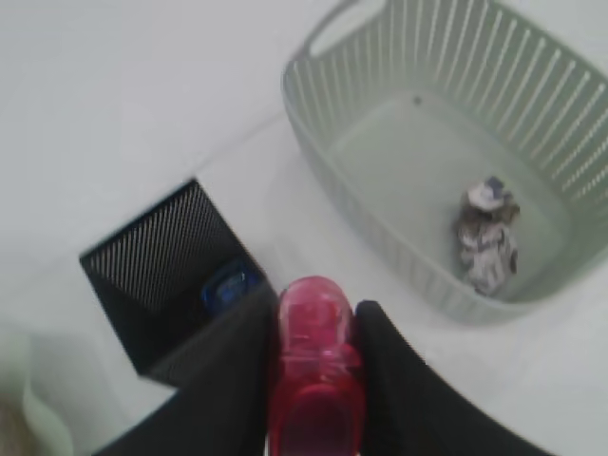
The surface at [318, 131] sits 359mm from the camera.
From the lens, the surface at [219, 378] is about 83mm away.
Along the camera's viewing axis, the surface at [335, 30] is 370mm out.
From the viewpoint of this photo, the surface at [444, 364] is 299mm away.
Along the camera's viewing axis, the surface at [516, 289] is 310mm out.
The z-distance from the camera to the surface at [461, 174] is 353mm.
The z-distance from the camera to the surface at [60, 301] is 347mm.
